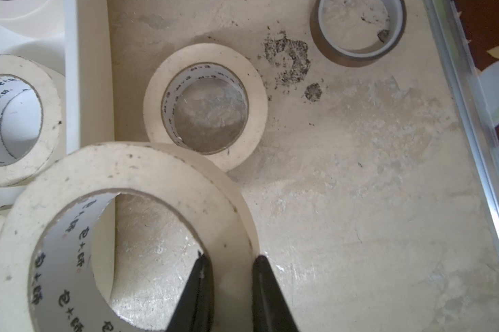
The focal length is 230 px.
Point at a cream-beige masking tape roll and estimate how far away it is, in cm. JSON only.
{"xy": [3, 122], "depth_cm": 25.0}
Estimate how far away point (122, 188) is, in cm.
9.1
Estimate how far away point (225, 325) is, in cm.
8.4
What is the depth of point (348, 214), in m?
0.233
